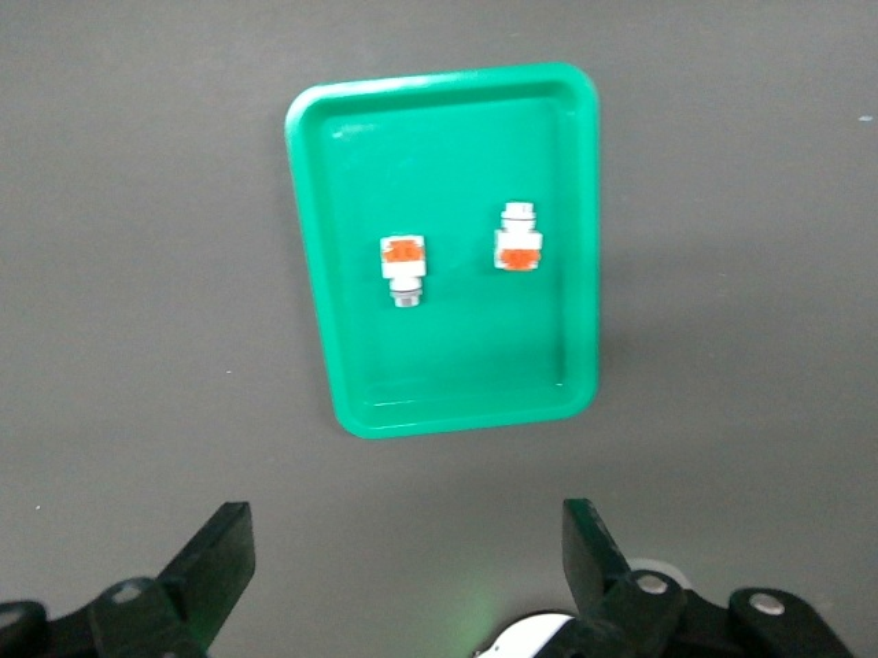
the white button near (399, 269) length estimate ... 2.6 inches.
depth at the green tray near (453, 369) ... 21.7 inches.
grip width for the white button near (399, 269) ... 1.6 inches.
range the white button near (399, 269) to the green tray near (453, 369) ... 5.0 inches.
